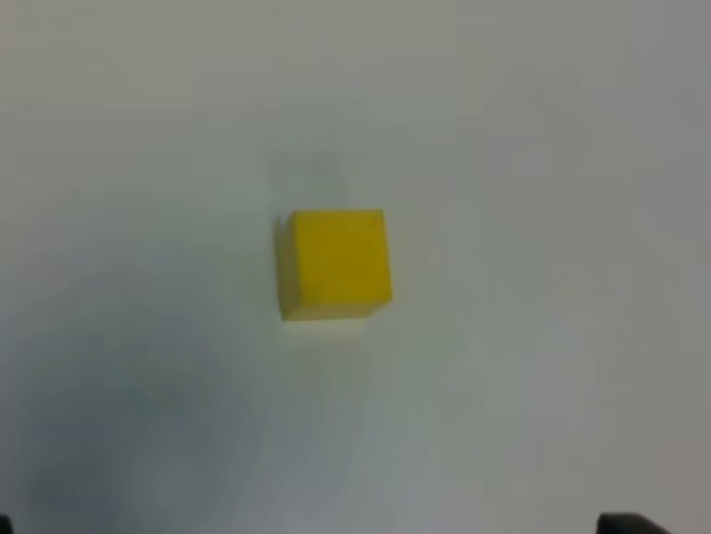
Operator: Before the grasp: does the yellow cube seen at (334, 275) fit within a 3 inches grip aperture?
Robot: yes
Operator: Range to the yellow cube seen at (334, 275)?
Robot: about 14 inches
